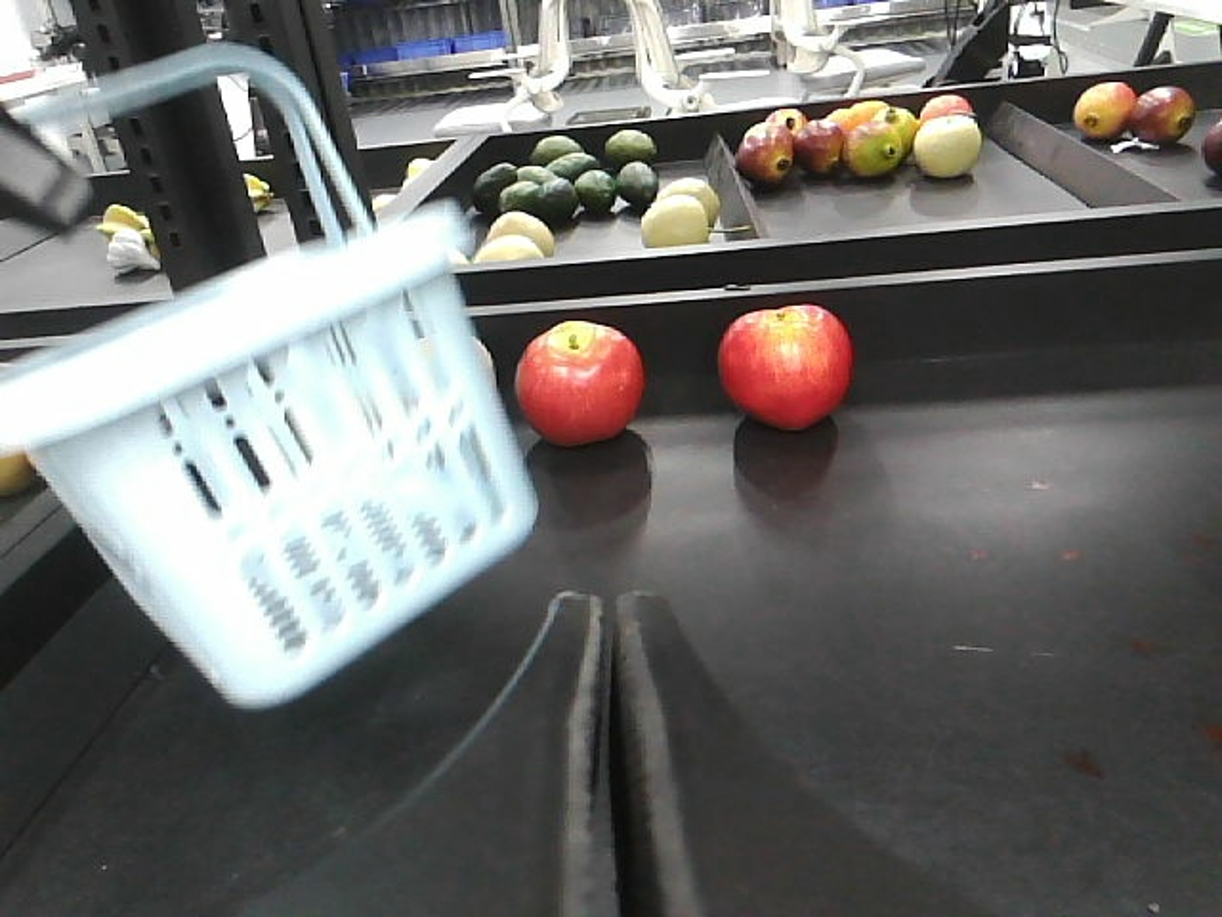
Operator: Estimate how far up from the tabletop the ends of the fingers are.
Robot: I'd estimate 25.9cm.
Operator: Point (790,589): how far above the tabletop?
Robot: It's 0.0cm up.
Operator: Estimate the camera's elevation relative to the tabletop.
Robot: It's 34.0cm up.
